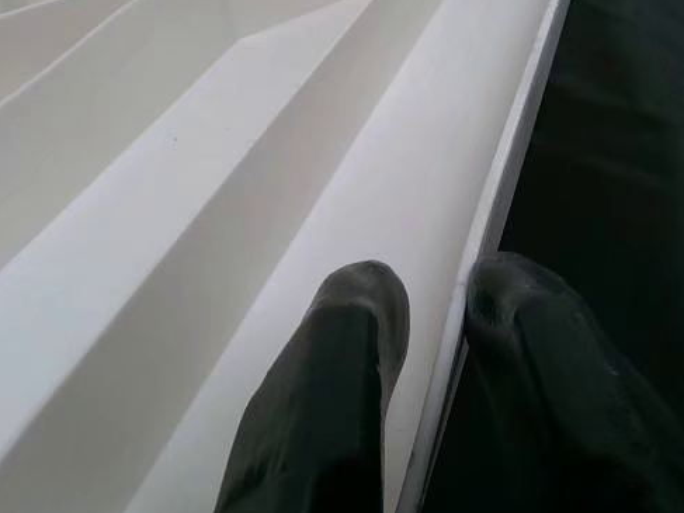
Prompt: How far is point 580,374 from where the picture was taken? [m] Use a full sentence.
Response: From the lens, point 580,374 is about 0.061 meters away.

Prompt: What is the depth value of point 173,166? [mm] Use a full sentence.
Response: Measured from the camera, point 173,166 is 184 millimeters away.

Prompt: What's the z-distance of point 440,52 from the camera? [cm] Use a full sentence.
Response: In this image, the depth of point 440,52 is roughly 22.0 centimeters.

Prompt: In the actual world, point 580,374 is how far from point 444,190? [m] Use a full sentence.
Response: Measured in 3D, the distance from point 580,374 to point 444,190 is 0.112 meters.

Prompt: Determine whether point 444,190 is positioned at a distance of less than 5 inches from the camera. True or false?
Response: False

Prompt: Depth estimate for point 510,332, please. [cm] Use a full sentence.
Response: Relative to the camera, point 510,332 sits at a depth of 7.3 centimeters.

